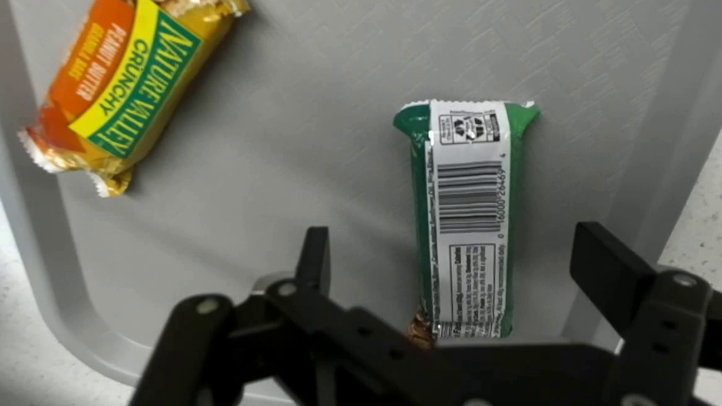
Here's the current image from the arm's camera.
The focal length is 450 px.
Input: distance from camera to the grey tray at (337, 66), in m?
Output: 0.185 meters.
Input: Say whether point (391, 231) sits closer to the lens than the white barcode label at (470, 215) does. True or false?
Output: False.
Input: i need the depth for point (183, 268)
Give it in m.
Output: 0.250 meters.
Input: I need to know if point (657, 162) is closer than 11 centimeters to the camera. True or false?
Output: False.
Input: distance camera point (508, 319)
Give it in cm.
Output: 21.5 centimeters.
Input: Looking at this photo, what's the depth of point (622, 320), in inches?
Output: 5.0 inches.
